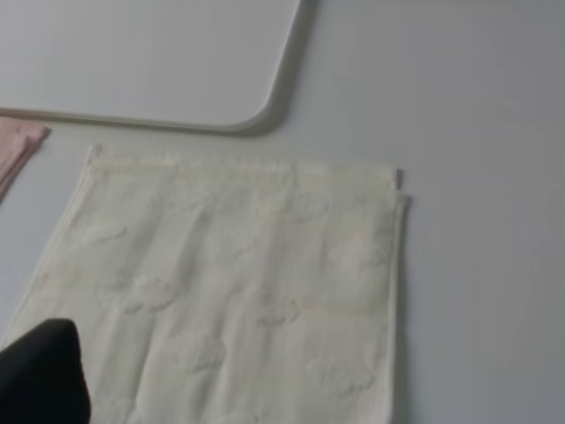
Tell me the sideways distance I'd have to cover to line up with the cream towel at (x=232, y=283). In cm, please. Format: JSON Use signs: + is right.
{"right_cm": -5.0}

If I'm looking through this camera, how far away is the cream towel at (x=232, y=283) (cm)? Format: JSON
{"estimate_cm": 40.8}

